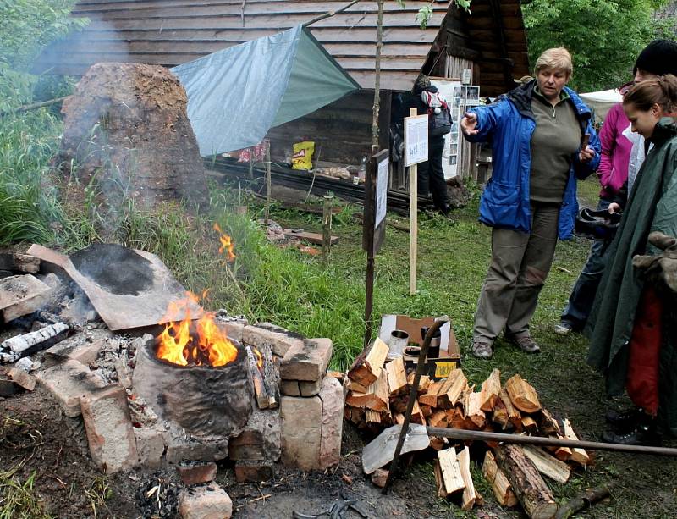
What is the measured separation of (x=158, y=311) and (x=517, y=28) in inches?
386

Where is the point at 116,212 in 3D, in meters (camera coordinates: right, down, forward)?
(-1.75, -0.37, 4.61)

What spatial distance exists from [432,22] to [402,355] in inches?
259

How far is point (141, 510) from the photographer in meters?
2.59

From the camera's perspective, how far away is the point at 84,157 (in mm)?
4902

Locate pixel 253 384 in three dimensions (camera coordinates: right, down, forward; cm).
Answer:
(-45, 66, 308)

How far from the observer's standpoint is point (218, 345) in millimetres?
3107

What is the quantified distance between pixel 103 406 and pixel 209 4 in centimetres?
978

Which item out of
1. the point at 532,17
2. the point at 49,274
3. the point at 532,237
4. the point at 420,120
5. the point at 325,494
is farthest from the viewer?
the point at 532,17

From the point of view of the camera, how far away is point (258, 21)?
997 centimetres

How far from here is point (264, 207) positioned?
8.68 meters

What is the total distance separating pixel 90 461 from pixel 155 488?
1.05 feet

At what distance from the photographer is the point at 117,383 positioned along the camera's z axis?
110 inches

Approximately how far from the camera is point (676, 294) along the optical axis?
2928mm

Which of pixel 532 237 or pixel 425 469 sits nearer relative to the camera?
pixel 425 469

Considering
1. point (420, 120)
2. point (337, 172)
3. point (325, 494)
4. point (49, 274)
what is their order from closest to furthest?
point (325, 494) < point (49, 274) < point (420, 120) < point (337, 172)

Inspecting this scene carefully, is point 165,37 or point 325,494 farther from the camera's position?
point 165,37

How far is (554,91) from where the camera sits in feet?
13.6

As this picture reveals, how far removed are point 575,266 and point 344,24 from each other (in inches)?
211

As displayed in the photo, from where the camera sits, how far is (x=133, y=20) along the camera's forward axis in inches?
477

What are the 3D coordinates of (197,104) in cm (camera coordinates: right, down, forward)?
(-189, -207, 782)

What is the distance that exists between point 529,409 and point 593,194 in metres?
12.3

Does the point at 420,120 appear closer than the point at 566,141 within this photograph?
No
